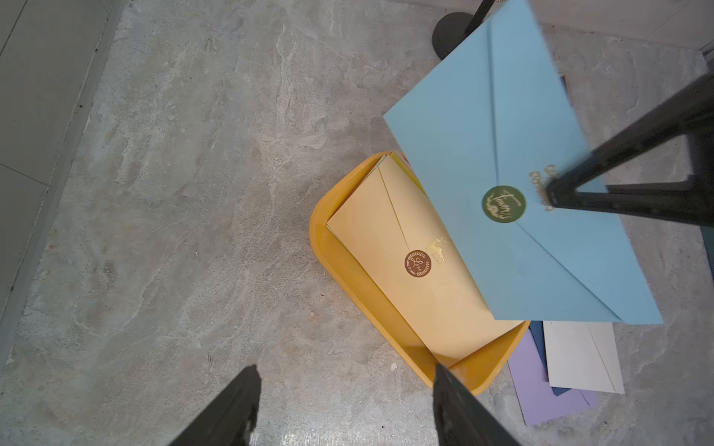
Input: lateral/vertical alignment correction for the green seal seen at <504, 200>
(A) right 12.4 cm; down 2.0 cm
(B) left 12.4 cm; down 2.0 cm
(C) left 12.4 cm; up 2.0 cm
(D) right 12.4 cm; up 2.0 cm
Output: D
Input: Check whether the end effector's approach axis comes within 5 cm of the round brown seal seen at <417, 262>.
(A) Yes
(B) No
Output: B
Input: i need the depth for the storage box seen at <477, 369>
(A) 26.2 cm
(B) 13.8 cm
Output: A
Input: Lateral offset, tool tip to the pale yellow paper envelope seen at <385, 223>?
(A) left 4.4 cm
(B) right 4.4 cm
Output: B
Input: By how much, and which way, is the storage box seen at <477, 369> off to the side of the gripper?
(A) left 13.6 cm
(B) right 13.6 cm
Output: B
Input: Checking: how far is the pale yellow paper envelope seen at <385, 223> from my camera right now?
(A) 29.3 cm
(B) 6.9 cm
(C) 14.2 cm
Output: A
